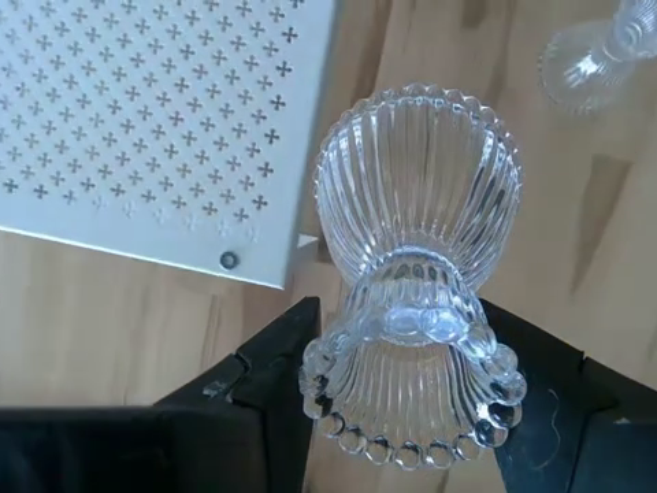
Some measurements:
i need the depth for the point at x=479, y=330
(A) 84 mm
(B) 47 mm
(A)
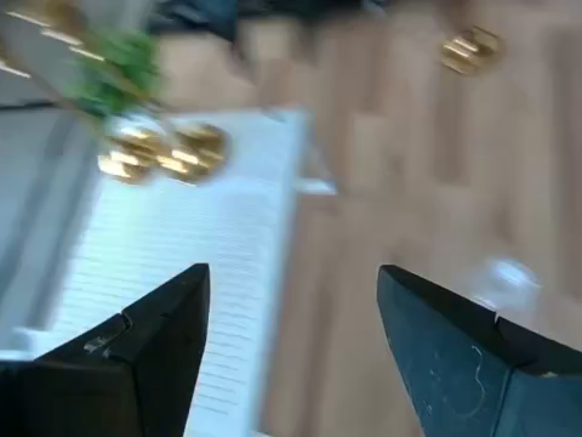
i need the depth for the point at x=426, y=137
(A) 498 mm
(B) 257 mm
(A)
